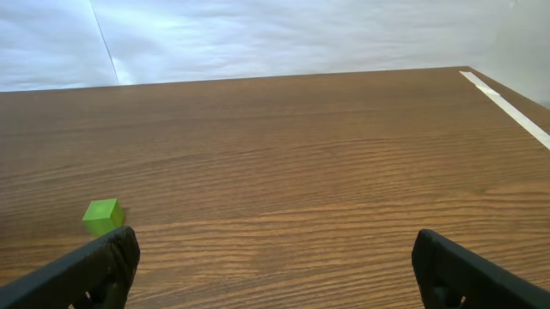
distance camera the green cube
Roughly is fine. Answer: 285 mm.
